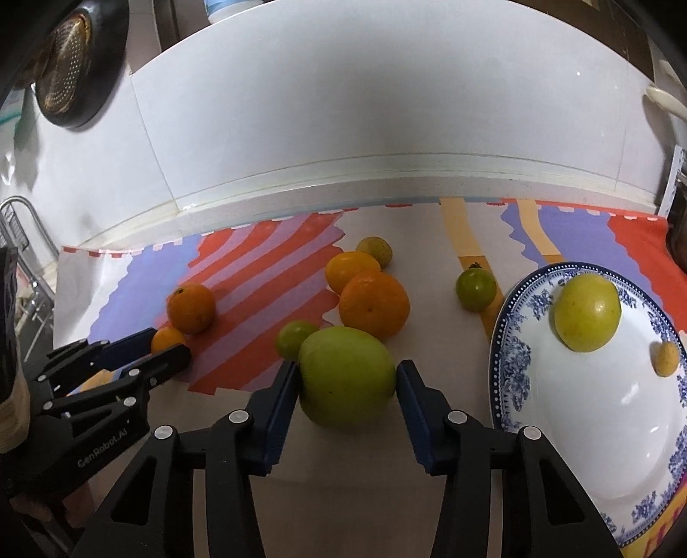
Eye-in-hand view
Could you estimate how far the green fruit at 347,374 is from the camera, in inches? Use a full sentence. In camera coordinates, the green fruit at 347,374 has a depth of 4.0 inches.
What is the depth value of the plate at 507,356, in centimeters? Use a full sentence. The plate at 507,356 lies at roughly 12.5 centimeters from the camera.
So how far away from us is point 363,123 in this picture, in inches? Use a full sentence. The distance between the lens and point 363,123 is 8.2 inches.
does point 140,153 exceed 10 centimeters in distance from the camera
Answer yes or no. Yes
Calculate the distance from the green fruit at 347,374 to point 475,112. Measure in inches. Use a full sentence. The green fruit at 347,374 and point 475,112 are 9.9 inches apart.
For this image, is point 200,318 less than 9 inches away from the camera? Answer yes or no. Yes
